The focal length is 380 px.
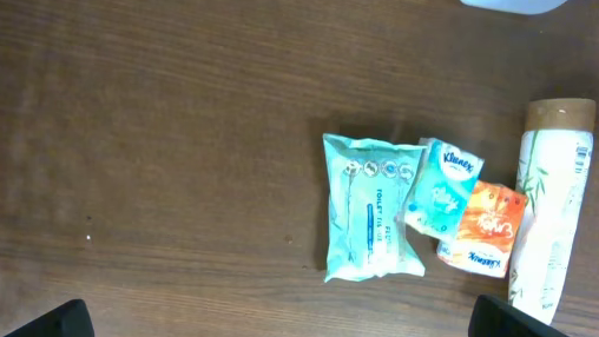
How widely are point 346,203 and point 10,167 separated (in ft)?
0.882

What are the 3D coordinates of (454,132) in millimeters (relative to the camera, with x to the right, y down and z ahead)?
(139, -32, 351)

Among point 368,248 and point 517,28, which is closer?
point 368,248

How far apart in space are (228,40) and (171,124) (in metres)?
0.084

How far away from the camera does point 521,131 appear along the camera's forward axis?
0.362 meters

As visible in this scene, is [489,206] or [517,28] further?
[517,28]

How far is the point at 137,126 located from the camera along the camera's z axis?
309 millimetres

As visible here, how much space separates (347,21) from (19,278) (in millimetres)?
345

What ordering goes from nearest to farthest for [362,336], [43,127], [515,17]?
[43,127], [362,336], [515,17]

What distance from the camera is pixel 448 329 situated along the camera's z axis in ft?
1.152

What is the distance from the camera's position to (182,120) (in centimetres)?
31.4

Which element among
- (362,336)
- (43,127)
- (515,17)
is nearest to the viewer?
(43,127)

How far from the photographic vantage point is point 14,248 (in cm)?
29.3

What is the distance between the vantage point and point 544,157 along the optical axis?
0.320m

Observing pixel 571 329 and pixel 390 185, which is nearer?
pixel 390 185

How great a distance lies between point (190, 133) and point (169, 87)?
0.041m

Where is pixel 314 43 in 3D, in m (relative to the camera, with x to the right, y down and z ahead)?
(0.012, -0.107, 0.331)

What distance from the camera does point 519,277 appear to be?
321 millimetres

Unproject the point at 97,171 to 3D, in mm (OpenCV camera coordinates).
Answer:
(-164, 2, 303)

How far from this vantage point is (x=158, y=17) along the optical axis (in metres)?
0.311

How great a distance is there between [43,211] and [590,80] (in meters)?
0.500

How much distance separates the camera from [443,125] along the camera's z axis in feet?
1.148

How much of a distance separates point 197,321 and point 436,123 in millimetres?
271
